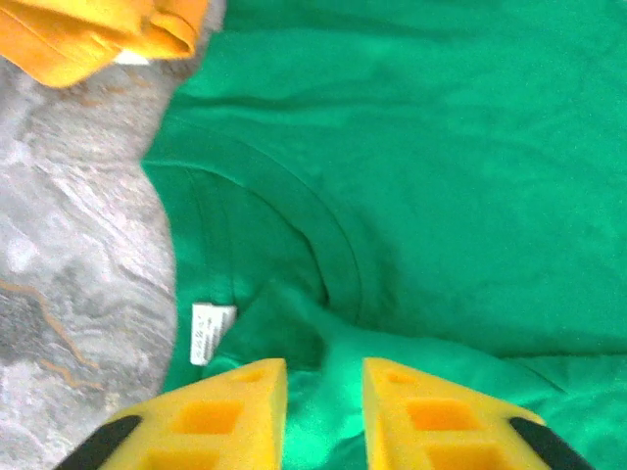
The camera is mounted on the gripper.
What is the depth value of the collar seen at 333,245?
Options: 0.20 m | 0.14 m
0.20 m
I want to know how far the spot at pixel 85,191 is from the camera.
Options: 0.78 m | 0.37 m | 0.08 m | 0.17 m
0.17 m
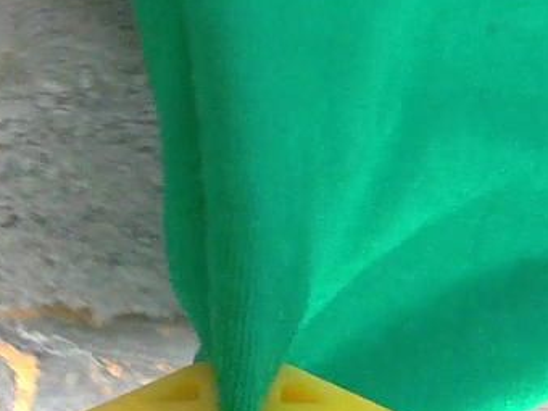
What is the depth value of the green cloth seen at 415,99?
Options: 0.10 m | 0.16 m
0.16 m
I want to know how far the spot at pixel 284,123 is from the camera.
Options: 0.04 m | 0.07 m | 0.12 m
0.12 m
